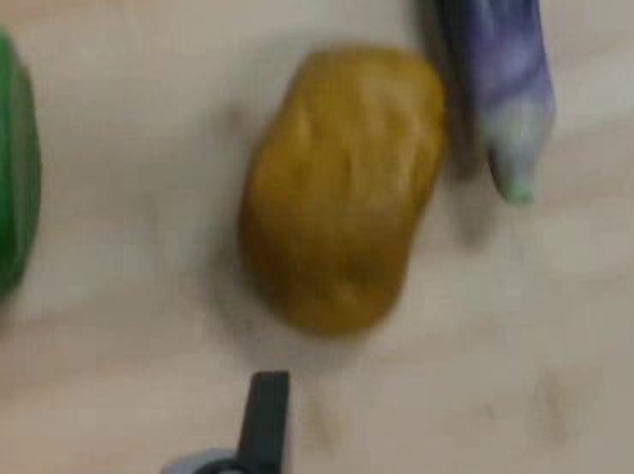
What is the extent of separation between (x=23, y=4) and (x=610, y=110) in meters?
0.208

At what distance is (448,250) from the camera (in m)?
0.351

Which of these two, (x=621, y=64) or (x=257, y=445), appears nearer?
(x=257, y=445)

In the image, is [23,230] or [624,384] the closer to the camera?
[23,230]

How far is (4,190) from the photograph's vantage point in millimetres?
294

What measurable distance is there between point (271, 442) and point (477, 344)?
0.685 ft

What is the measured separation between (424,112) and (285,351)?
91mm

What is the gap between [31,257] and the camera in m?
0.343

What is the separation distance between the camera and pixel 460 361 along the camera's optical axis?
34.3 cm

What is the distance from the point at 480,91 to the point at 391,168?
0.157ft

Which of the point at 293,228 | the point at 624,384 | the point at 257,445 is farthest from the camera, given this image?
the point at 624,384

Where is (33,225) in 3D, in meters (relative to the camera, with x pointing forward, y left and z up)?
(0.328, 0.089, 0.004)

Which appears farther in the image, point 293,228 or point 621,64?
point 621,64

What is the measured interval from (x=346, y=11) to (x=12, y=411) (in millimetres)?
176

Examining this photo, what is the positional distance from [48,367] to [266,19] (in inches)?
5.50

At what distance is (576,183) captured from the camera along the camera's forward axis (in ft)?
1.176

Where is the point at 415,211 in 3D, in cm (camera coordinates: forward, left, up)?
(31.1, -3.0, 0.8)

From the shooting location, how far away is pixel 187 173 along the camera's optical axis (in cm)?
35.2

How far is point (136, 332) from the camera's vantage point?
0.339 meters

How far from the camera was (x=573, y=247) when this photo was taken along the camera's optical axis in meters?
0.353

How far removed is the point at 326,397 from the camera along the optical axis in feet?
1.108

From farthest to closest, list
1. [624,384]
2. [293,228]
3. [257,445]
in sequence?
[624,384]
[293,228]
[257,445]

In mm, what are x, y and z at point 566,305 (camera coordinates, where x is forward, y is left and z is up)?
(349, -84, -23)
